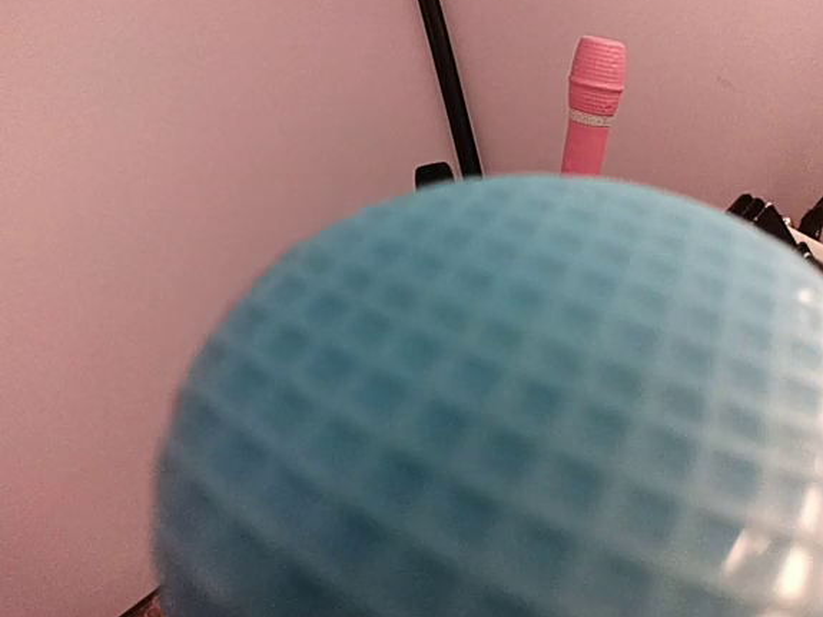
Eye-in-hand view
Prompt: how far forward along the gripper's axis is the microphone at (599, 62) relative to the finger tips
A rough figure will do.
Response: 31 centimetres

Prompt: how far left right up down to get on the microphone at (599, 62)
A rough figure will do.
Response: 11 centimetres right, then 10 centimetres up

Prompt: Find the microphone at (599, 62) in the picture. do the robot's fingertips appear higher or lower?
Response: lower

